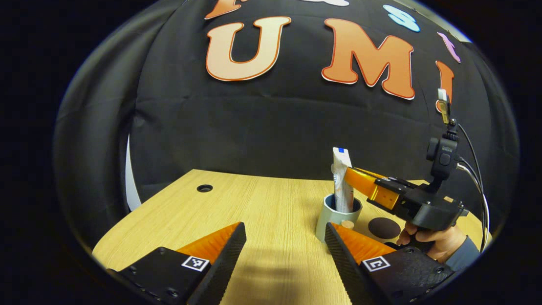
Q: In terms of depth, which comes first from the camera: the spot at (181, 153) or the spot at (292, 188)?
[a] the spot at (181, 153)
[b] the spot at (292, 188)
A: [b] the spot at (292, 188)
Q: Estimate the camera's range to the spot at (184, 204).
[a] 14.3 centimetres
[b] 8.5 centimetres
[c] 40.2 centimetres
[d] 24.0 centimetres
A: [c] 40.2 centimetres
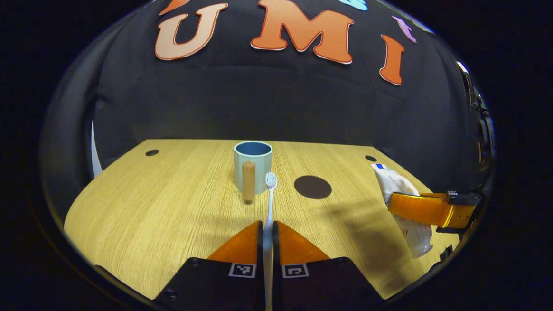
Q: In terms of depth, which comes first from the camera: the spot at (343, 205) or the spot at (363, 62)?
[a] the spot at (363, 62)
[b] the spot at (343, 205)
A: [b] the spot at (343, 205)
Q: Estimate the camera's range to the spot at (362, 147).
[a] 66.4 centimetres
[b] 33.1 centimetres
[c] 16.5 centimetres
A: [a] 66.4 centimetres
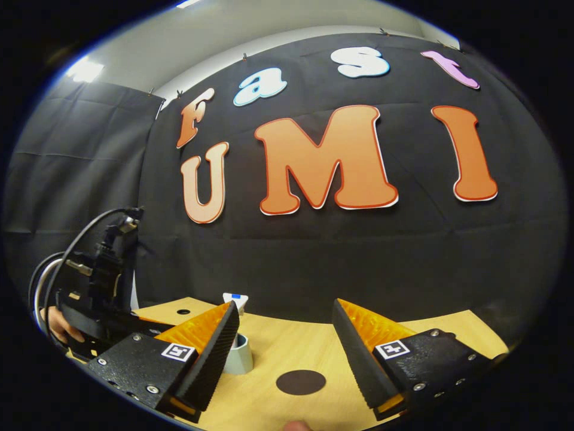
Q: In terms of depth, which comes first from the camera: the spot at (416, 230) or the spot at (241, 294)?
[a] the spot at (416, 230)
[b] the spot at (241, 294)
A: [a] the spot at (416, 230)
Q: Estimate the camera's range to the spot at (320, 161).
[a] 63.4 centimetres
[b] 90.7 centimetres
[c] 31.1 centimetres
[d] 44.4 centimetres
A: [d] 44.4 centimetres
